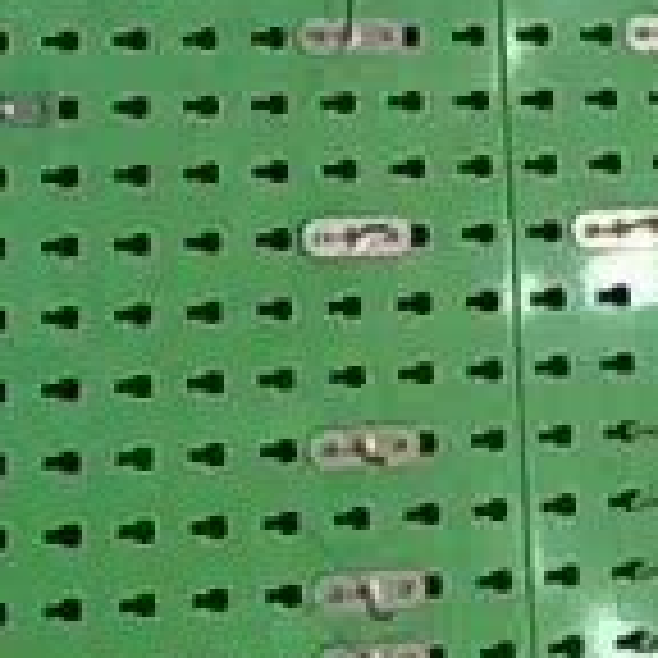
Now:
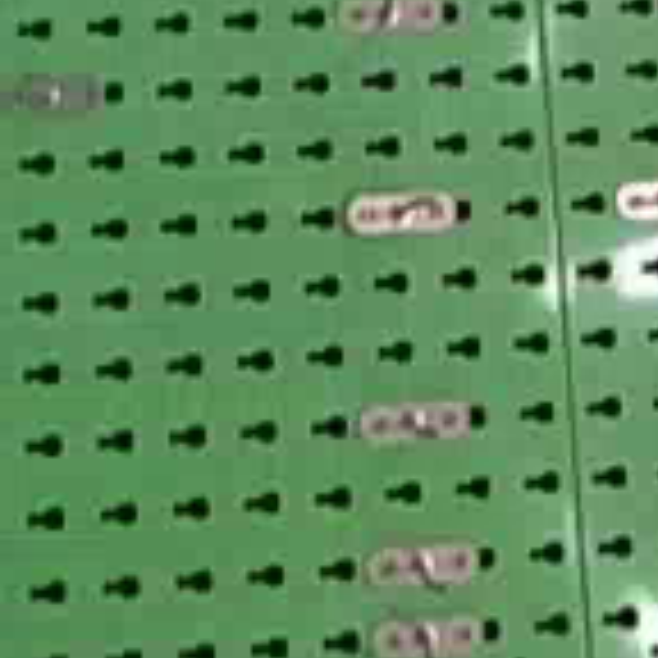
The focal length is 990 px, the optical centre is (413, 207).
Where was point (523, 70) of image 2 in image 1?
[483, 96]
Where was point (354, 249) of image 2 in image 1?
[309, 271]
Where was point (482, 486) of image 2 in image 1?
[430, 513]
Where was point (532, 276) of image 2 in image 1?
[486, 302]
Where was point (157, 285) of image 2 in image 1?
[107, 304]
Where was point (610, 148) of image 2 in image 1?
[568, 176]
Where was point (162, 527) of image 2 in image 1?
[105, 550]
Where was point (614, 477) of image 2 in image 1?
[563, 506]
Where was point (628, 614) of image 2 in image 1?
[573, 643]
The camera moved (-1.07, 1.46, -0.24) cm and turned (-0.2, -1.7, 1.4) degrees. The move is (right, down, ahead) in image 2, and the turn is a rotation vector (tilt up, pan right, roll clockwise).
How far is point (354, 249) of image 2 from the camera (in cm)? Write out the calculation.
In image 1: (309, 271)
Lens distortion: small
Corrected for the turn = (309, 271) rotated by (0.2, 1.7, -1.4) degrees = (340, 270)
Parallax in y = 270 - 249 = 21 px
Pixels from centre = 270 - 207 = 63 px
Depth = (focal length * move down - pixels from centre * move ahead) / parallax = (990 * 1.46 - 63 * (-0.24)) / 21 = (1445.4 - (-15.12)) / 21 = 1460.52 / 21 = 69.5 cm
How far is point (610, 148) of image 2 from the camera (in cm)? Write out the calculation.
In image 1: (568, 176)
Lens distortion: small
Corrected for the turn = (568, 176) rotated by (0.2, 1.7, -1.4) degrees = (597, 168)
Parallax in y = 168 - 148 = 20 px
Pixels from centre = 168 - 207 = -39 px
Depth = (focal length * move down - pixels from centre * move ahead) / parallax = (990 * 1.46 - (-39) * (-0.24)) / 20 = (1445.4 - 9.36) / 20 = 1436.04 / 20 = 71.8 cm
